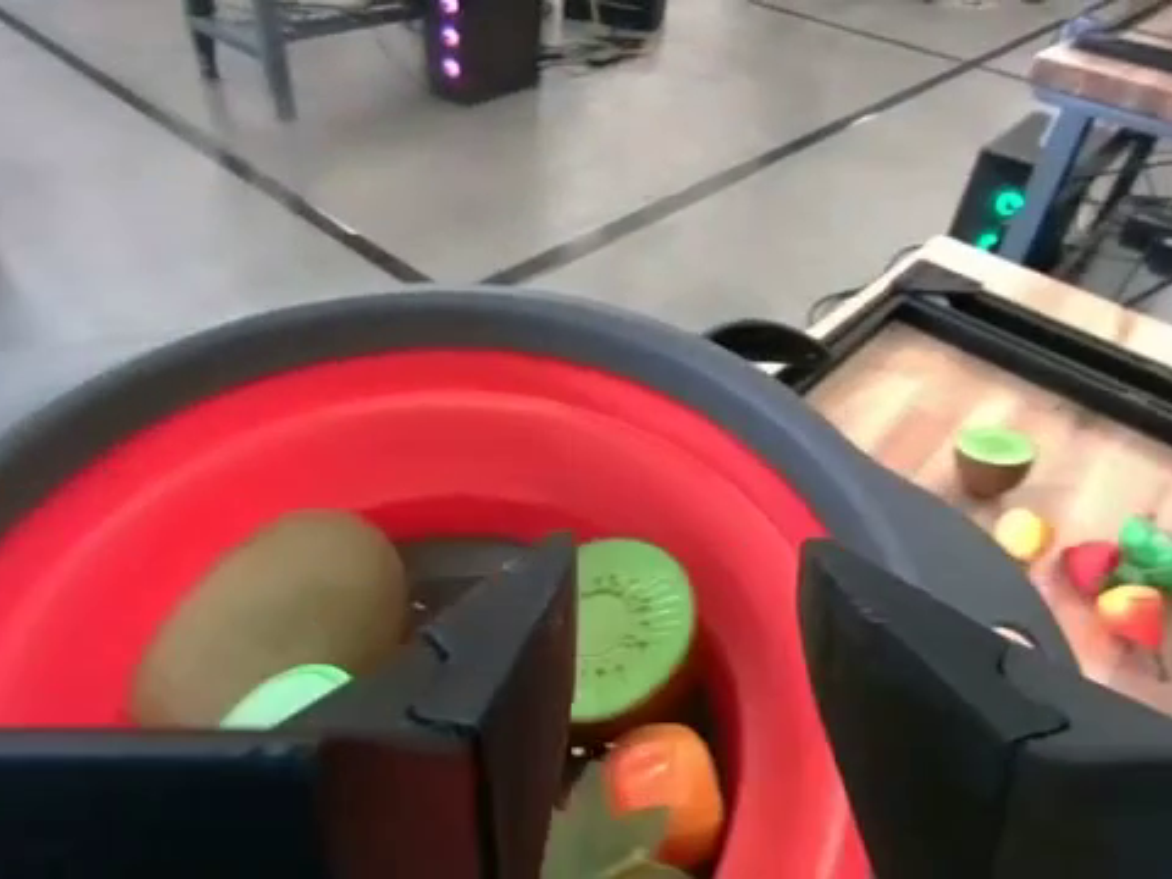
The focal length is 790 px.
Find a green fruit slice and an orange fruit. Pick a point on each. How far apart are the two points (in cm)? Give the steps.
Green fruit slice: at (636, 589), depth ≈ 19.8 cm
Orange fruit: at (662, 777), depth ≈ 16.5 cm
Offset across the image ≈ 3.4 cm
Depth offset = 19.8 − 16.5 = 3.3 cm
Straight-line distance = √(offset across the image² + depth offset²) = √(3.4² + 3.3²) = 4.7 cm
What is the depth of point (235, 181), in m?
2.679
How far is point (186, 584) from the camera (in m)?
0.183
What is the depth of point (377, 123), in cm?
316.6
